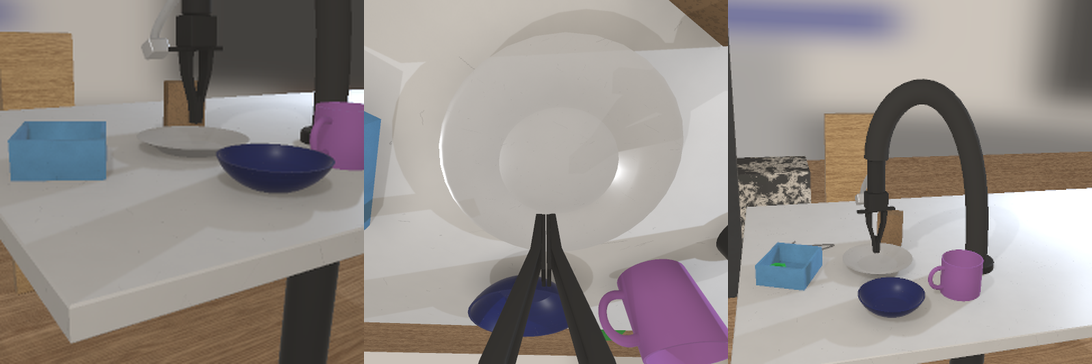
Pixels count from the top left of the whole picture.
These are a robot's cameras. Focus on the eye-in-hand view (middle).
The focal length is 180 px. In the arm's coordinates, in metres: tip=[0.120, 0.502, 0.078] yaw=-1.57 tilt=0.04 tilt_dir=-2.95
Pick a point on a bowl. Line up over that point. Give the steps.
Bowl: at (540, 312)
Spot straight below the gripper: (545, 188)
Gap right in the image ~ -0.008 m
Gap up in the image ~ -0.223 m
Image right, in the arm's axes = (cos(yaw), sin(yaw)) = (cos(-1.57), sin(-1.57)) = (0.001, -1.000)
Image up, in the arm's axes = (-sin(yaw), cos(yaw)) = (1.000, 0.001)
Move = gap right * image right + gap up * image up = -0.008 * (0.001, -1.000) + (-0.223) * (1.000, 0.001) = (-0.223, 0.008) m
Target = tip + move = (0.120, 0.502) + (-0.223, 0.008) = (-0.103, 0.510) m
Length of the move = sqrt((-0.223)**2 + 0.008**2) = 0.223 m
Already lined up (within 0.02 m)? 0.223 >= 0.02, so no
